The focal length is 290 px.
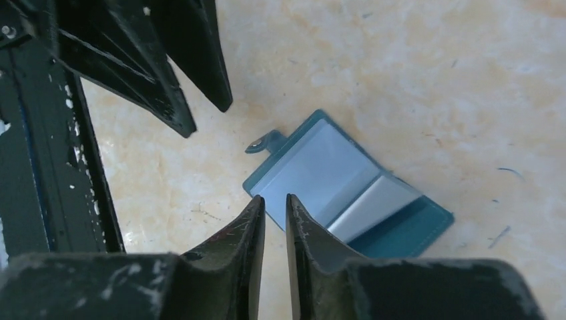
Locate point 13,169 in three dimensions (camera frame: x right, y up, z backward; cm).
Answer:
(-30.4, -0.9, -32.2)

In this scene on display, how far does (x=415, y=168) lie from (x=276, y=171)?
0.403 feet

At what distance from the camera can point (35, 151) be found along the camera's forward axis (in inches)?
12.73

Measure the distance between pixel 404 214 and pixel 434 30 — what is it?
0.554ft

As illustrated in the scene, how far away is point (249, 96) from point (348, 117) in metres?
0.10

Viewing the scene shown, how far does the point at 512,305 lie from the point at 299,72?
0.27m

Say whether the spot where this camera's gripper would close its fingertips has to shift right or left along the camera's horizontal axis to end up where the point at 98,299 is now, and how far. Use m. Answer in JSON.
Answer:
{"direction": "left", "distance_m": 0.016}

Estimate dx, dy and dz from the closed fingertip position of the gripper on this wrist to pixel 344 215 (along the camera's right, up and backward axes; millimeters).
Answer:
(58, -27, -108)

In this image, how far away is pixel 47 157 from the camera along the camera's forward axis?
0.32 m

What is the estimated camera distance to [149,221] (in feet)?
0.96

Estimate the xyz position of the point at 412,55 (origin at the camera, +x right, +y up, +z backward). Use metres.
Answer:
(0.118, 0.098, -0.262)

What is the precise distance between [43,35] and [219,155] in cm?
16.3

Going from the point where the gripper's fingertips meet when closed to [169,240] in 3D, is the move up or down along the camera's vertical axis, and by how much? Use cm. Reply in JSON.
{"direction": "down", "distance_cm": 5.8}

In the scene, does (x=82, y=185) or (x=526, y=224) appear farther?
(x=82, y=185)

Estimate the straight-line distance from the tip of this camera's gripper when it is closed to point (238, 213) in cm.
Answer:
13.6

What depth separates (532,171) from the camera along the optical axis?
0.23m

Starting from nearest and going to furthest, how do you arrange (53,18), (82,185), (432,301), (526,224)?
(432,301) → (53,18) → (526,224) → (82,185)

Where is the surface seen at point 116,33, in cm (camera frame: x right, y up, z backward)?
(-8.4, 6.4, -14.3)

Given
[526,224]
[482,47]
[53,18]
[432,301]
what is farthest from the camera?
[482,47]

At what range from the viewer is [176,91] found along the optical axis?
154 millimetres

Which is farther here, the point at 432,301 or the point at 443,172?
the point at 443,172

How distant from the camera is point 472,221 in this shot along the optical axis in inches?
9.39

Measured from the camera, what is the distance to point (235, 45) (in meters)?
0.29

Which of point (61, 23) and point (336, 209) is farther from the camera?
point (336, 209)

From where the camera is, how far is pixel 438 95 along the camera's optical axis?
25.4cm

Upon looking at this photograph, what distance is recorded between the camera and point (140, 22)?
13.1cm

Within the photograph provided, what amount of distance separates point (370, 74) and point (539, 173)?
161mm
